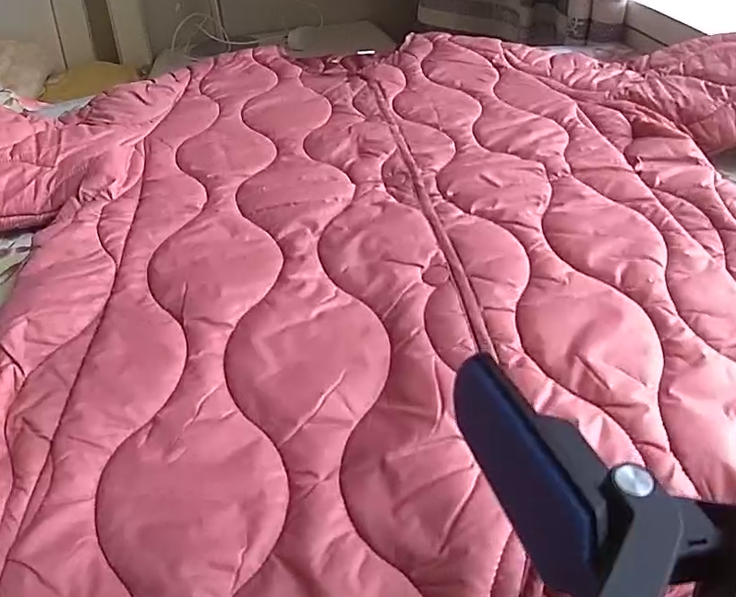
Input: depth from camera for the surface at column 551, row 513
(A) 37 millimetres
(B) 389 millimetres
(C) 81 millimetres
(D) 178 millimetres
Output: C
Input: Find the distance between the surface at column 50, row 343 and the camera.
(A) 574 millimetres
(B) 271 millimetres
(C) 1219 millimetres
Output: B
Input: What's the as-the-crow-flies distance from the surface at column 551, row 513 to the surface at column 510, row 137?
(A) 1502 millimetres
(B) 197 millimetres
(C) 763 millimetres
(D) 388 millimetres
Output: D
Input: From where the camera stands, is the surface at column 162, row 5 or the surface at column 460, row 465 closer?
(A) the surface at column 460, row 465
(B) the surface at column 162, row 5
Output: A
